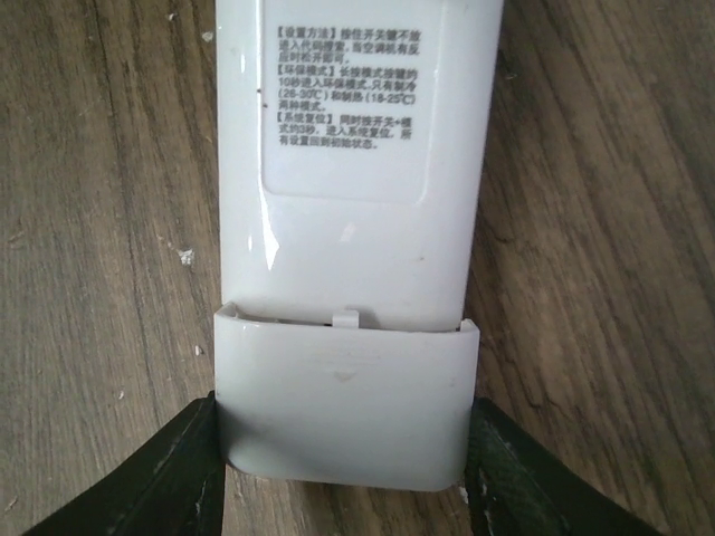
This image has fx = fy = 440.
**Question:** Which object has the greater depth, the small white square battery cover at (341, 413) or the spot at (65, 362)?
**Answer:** spot at (65, 362)

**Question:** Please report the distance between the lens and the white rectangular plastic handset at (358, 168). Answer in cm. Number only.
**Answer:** 8.1

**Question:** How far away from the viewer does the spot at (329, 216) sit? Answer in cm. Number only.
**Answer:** 8.3

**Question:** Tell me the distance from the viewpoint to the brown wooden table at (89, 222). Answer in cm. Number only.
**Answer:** 12.9

